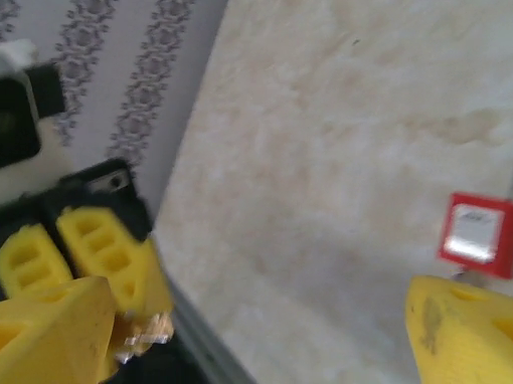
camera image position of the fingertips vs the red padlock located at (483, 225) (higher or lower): Lower.
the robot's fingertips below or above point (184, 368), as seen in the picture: Above.
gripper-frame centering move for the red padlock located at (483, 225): Right 135 mm, then down 71 mm.
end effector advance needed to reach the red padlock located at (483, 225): 121 mm.
